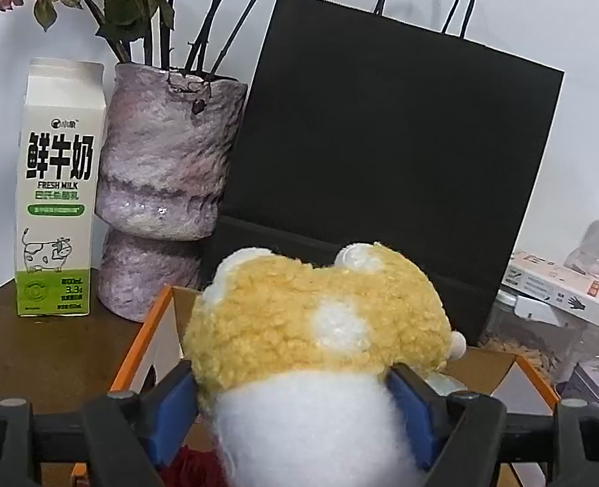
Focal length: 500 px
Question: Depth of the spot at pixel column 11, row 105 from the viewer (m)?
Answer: Close to 0.538 meters.

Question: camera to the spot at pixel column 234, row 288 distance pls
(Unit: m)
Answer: It's roughly 0.139 meters from the lens.

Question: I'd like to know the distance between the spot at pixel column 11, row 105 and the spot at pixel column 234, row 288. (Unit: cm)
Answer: Approximately 56.2 centimeters.

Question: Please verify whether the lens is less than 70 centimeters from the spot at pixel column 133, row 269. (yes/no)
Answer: yes

